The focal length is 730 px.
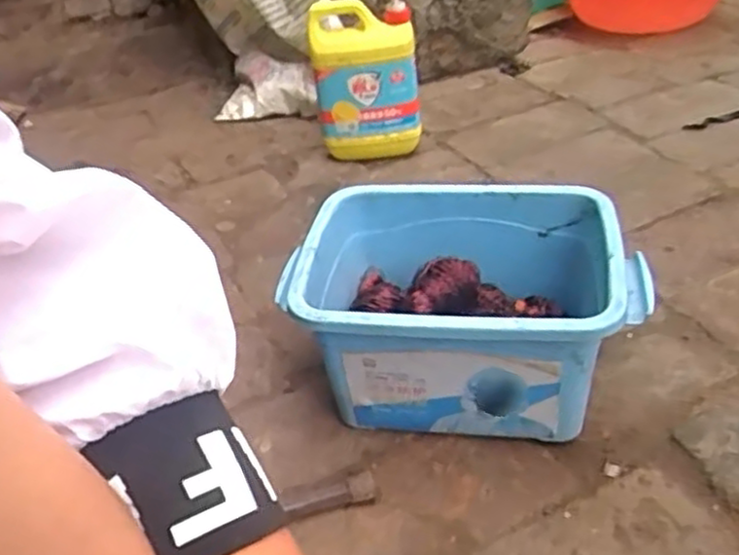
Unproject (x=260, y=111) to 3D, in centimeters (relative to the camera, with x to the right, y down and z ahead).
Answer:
(-18.5, -28.0, 124.0)

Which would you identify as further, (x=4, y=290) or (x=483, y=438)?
(x=483, y=438)

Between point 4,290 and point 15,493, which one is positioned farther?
point 4,290

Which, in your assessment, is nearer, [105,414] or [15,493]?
[15,493]

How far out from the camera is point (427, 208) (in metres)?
0.703

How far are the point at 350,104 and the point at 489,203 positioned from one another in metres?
0.404

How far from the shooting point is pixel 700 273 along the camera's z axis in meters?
0.782

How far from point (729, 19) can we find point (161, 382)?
4.504 ft

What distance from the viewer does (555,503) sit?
590 millimetres

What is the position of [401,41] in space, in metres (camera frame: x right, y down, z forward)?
(0.042, -0.316, 0.981)

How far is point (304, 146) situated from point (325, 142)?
0.175ft

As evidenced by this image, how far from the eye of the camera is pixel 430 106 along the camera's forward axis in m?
1.183

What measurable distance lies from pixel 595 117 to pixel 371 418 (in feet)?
2.223

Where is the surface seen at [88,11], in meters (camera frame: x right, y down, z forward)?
(-0.619, -0.587, 1.619)

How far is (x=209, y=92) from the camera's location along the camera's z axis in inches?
54.07

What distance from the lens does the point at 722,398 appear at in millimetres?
643

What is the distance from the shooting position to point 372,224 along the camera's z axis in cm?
72.1

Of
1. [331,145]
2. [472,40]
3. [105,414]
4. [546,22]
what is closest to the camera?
[105,414]

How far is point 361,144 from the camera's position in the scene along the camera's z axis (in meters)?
1.069

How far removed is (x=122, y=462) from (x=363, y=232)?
1.625 feet

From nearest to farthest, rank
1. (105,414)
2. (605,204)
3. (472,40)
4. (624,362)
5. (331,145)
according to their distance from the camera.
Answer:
(105,414) < (605,204) < (624,362) < (331,145) < (472,40)

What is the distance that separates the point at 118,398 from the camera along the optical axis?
24.8 centimetres

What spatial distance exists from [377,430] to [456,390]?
0.328ft
